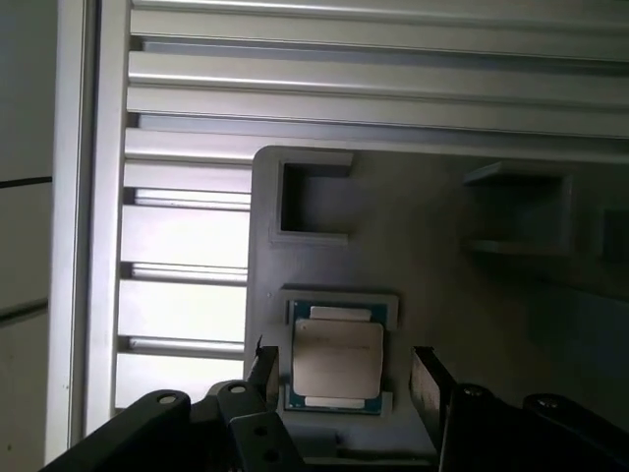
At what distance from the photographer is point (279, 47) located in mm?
203

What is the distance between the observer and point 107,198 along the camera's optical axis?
204 millimetres

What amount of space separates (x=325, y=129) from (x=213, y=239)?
0.082 meters

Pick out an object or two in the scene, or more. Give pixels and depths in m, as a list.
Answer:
- cpu (336, 359): 0.185 m

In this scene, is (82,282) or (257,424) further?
(82,282)

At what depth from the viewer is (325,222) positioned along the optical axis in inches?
7.75

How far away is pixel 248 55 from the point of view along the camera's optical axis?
203mm

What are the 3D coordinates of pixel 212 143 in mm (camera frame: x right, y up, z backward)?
(-54, 51, -203)

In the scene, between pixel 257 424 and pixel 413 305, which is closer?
pixel 257 424

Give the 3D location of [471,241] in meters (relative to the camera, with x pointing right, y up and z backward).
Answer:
(0.076, 0.000, -0.190)

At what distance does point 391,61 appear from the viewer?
0.664ft

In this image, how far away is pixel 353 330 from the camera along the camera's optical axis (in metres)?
0.185

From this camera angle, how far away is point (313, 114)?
0.202 metres

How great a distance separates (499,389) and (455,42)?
0.597 ft

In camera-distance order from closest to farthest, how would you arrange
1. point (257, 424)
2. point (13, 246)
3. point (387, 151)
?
point (257, 424)
point (387, 151)
point (13, 246)

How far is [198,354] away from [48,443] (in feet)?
0.308

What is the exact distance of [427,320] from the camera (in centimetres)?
19.9

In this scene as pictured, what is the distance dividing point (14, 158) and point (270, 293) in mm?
1218
